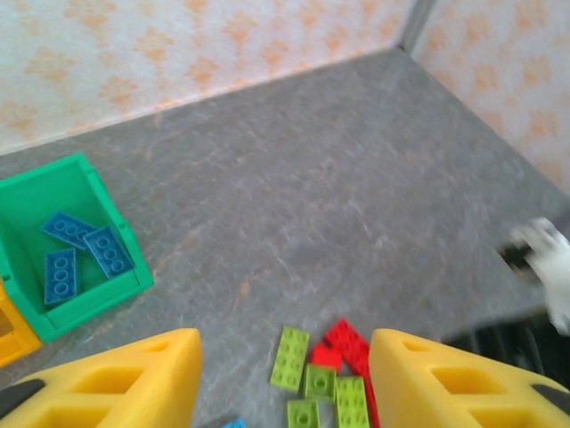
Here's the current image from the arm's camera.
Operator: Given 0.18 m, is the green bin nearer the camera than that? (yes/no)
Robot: no
